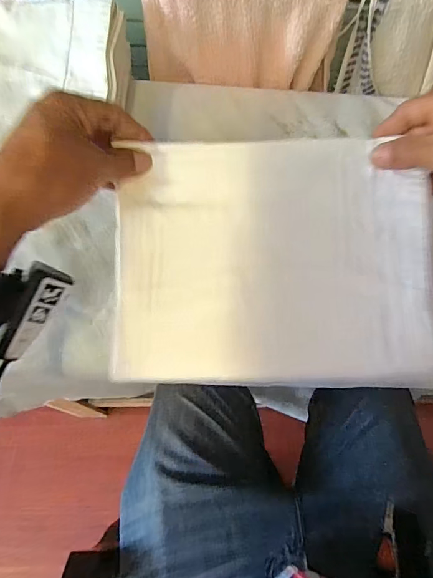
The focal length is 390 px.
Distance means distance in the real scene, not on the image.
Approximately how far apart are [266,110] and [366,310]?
334 mm

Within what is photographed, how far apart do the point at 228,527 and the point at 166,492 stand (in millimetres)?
91

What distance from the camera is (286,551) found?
0.43 m

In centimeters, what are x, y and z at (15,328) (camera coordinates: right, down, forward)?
(-13.9, 2.8, 28.9)

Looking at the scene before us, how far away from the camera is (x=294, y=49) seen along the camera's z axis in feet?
1.56

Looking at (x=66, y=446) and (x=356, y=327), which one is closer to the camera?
(x=356, y=327)

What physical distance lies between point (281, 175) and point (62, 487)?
1048 millimetres

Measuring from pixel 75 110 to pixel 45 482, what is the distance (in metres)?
1.04

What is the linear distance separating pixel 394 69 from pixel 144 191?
0.40 m

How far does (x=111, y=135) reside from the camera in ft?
1.02

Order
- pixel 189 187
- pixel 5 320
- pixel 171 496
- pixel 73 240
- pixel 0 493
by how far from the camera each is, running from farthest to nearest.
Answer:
1. pixel 0 493
2. pixel 171 496
3. pixel 73 240
4. pixel 189 187
5. pixel 5 320

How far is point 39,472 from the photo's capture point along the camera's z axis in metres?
1.05

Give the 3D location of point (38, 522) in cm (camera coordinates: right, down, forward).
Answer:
(-43.7, 58.3, 102.7)

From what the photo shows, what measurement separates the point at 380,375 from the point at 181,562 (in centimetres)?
33.6

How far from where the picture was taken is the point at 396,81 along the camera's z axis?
1.693ft

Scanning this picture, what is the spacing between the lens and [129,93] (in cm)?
51.8

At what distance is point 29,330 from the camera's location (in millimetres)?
294

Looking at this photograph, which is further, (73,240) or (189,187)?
(73,240)

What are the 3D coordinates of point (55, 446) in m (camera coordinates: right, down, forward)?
(-0.411, 0.407, 1.062)

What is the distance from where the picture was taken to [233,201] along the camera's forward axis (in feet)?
1.08

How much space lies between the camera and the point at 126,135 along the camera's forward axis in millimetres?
322

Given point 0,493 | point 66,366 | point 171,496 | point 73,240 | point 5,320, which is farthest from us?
point 0,493

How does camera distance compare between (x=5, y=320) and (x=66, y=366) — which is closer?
(x=5, y=320)
